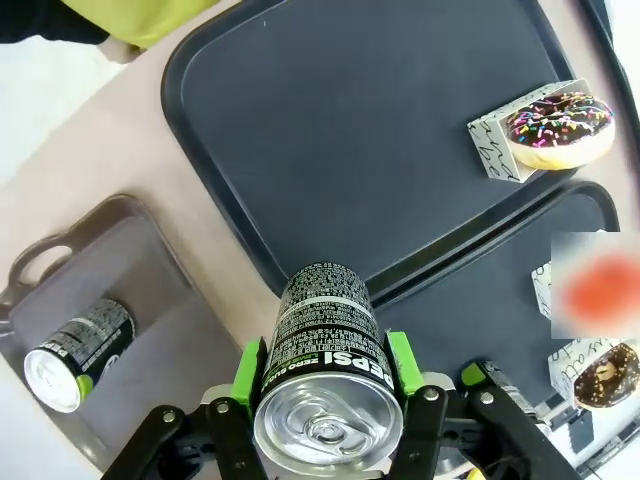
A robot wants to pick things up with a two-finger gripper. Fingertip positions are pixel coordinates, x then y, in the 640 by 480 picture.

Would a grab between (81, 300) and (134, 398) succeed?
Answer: No

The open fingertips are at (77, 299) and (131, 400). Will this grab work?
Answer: No

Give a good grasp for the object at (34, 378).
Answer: [[37, 326], [102, 397]]

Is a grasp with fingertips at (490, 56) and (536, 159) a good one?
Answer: No

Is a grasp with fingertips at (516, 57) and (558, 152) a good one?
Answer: No

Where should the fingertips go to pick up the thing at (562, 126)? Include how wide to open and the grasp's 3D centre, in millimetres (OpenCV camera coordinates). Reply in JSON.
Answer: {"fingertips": [[547, 81], [586, 183]], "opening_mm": 85, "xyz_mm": [187, -83, 216]}

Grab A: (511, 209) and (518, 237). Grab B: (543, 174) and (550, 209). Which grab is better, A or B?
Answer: A

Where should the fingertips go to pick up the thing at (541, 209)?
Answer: [[512, 205], [520, 240]]

